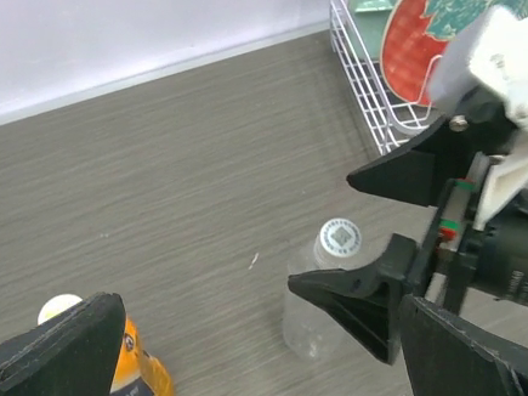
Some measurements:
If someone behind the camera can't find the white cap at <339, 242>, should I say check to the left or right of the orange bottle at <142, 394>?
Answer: right
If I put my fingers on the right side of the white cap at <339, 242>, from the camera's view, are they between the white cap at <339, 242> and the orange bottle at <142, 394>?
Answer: no
